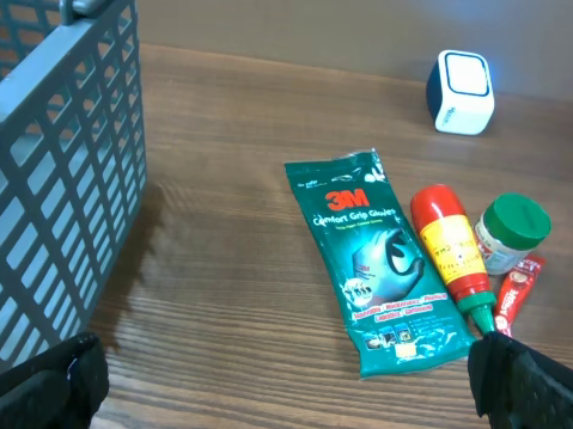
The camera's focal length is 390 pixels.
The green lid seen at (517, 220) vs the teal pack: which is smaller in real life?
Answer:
The green lid
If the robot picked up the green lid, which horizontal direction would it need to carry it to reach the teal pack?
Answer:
Left
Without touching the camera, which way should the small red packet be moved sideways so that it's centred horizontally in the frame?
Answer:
Left
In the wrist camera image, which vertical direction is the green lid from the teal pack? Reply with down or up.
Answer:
Up
